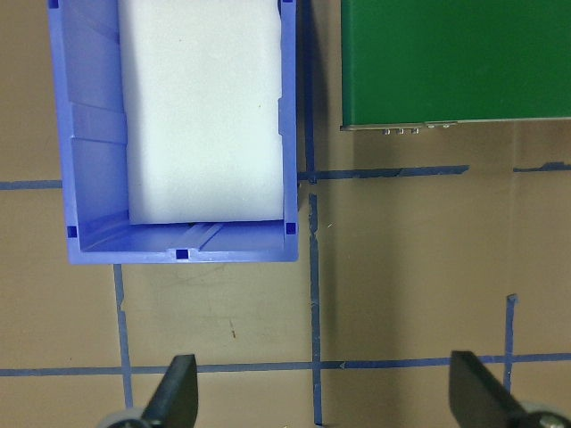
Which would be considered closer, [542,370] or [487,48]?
[487,48]

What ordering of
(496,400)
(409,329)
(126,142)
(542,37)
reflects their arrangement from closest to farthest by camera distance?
1. (496,400)
2. (542,37)
3. (126,142)
4. (409,329)

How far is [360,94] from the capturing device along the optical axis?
1.308ft

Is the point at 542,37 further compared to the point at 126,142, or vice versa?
the point at 126,142

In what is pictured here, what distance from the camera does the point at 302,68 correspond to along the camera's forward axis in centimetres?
46.4

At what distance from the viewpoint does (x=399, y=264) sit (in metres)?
0.496

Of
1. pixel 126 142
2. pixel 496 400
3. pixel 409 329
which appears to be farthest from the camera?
pixel 409 329

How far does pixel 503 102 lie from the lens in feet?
1.306

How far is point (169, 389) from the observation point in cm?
11.8

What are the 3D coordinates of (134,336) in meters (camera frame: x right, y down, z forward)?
(-0.194, 0.153, 0.518)

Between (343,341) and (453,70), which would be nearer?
(453,70)

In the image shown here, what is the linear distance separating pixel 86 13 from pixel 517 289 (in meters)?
0.549

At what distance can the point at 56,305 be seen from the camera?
0.514m

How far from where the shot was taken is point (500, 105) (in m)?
0.398

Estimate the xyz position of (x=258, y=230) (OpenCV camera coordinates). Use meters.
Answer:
(-0.033, 0.017, 0.437)

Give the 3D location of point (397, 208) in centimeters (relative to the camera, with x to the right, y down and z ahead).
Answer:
(12.8, -0.7, 48.6)

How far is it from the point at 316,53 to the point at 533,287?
14.89 inches

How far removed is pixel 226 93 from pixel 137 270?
0.239 metres

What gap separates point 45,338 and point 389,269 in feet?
1.442

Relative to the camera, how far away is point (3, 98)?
1.566ft

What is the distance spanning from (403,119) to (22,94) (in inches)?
16.88

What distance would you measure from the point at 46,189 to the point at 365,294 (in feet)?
1.322

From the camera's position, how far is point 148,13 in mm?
432
